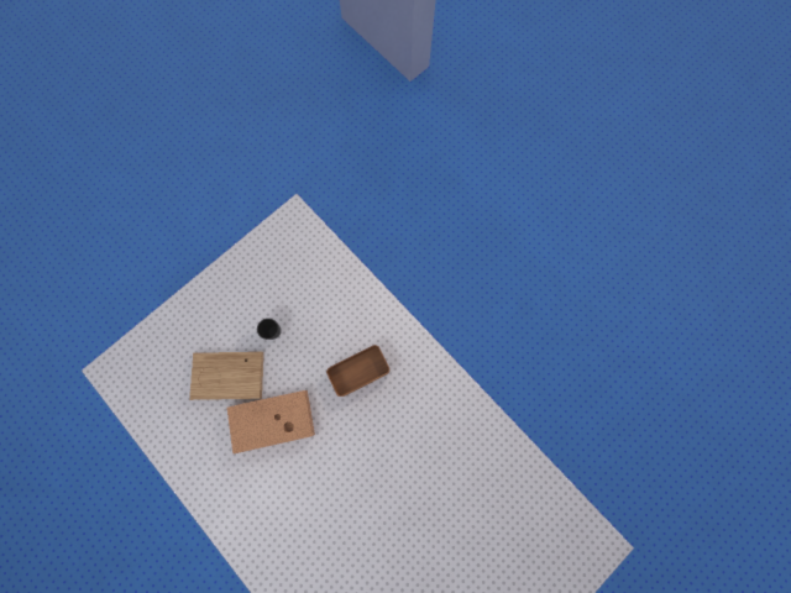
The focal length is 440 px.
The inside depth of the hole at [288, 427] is 1.8cm.
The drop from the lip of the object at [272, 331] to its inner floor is 6.0cm.
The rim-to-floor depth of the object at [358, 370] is 3.9cm.
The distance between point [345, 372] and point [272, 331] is 20.5cm.
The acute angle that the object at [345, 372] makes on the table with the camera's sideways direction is 27 deg.
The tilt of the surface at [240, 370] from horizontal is 0 deg.
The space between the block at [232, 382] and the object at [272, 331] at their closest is 3.3cm.
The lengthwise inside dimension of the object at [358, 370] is 13.1cm.
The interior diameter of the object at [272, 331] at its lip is 4.6cm.
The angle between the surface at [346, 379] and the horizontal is 0 deg.
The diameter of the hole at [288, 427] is 2.4cm.
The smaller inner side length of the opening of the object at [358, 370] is 6.9cm.
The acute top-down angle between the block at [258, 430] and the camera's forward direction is 78 deg.
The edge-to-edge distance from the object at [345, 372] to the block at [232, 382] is 15.8cm.
